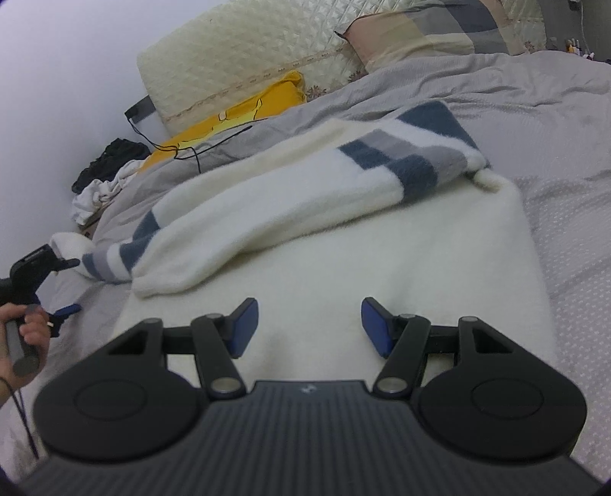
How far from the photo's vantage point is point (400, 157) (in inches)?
11.08

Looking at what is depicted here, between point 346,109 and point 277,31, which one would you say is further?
point 277,31

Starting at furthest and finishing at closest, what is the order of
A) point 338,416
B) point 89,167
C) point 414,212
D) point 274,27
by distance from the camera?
1. point 89,167
2. point 274,27
3. point 414,212
4. point 338,416

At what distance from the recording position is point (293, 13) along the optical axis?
0.781m

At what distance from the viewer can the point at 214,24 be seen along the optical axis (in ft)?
2.594

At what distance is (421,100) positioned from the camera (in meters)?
0.502

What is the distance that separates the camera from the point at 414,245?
0.692 feet

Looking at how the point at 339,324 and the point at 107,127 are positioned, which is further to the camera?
the point at 107,127

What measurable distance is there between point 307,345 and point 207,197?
323 mm

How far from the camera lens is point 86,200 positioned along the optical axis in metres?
0.840

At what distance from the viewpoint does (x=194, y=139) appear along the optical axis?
81.5cm

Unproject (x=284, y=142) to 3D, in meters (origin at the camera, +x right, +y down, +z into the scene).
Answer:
(-0.048, -0.168, 0.483)

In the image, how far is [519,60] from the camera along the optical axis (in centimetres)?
52.5

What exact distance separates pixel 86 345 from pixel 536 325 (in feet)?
1.603

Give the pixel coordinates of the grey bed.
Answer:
[554,153]

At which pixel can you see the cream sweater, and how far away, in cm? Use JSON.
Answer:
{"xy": [382, 267], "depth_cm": 20.8}

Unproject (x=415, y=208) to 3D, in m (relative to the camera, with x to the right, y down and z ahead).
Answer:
(0.093, -0.025, 0.240)

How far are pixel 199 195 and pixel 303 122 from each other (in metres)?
0.286

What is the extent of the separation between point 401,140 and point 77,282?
65.0cm
